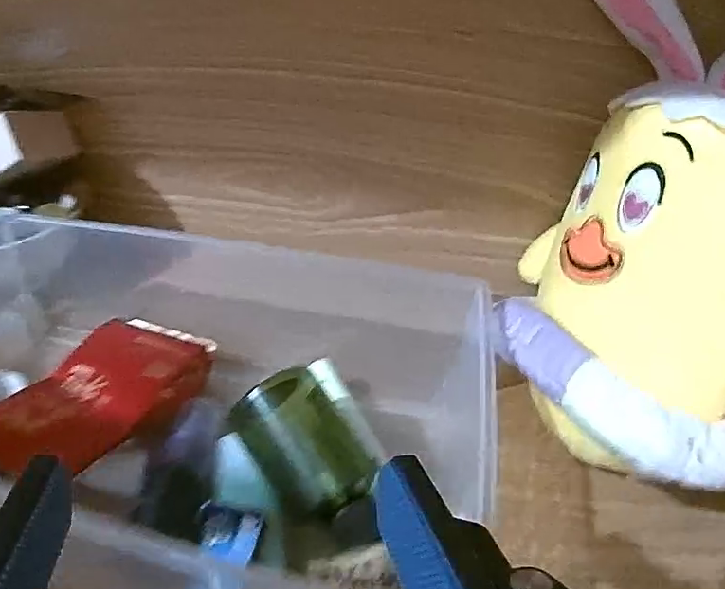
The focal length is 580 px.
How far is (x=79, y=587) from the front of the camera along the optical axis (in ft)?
0.585

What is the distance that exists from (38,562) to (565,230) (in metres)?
0.258

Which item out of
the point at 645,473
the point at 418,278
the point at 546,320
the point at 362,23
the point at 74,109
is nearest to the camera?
the point at 645,473

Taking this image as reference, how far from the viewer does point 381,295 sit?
0.270 m

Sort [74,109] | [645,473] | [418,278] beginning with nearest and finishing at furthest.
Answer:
[645,473] → [418,278] → [74,109]

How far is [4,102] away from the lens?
0.300m

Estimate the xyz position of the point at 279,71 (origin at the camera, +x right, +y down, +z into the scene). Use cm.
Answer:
(-4.4, -13.0, 32.1)

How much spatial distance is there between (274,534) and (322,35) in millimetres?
257

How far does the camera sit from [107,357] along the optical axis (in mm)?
250

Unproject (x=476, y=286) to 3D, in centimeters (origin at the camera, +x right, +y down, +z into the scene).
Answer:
(5.2, -0.4, 26.2)

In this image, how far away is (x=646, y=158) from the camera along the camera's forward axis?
0.715ft

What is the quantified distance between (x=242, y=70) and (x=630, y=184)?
0.223m

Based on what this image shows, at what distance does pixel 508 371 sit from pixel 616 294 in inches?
4.60

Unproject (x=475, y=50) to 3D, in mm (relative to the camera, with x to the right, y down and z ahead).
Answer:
(68, -133, 301)

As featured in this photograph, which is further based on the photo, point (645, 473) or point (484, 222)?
point (484, 222)

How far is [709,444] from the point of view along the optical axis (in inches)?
7.34

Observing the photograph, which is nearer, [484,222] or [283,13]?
[283,13]

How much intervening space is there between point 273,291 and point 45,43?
233 millimetres

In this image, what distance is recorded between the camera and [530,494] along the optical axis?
0.258 meters

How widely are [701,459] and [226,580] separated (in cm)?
17.0

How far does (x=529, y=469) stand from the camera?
271 mm

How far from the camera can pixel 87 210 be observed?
383 mm

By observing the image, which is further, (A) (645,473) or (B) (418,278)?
(B) (418,278)
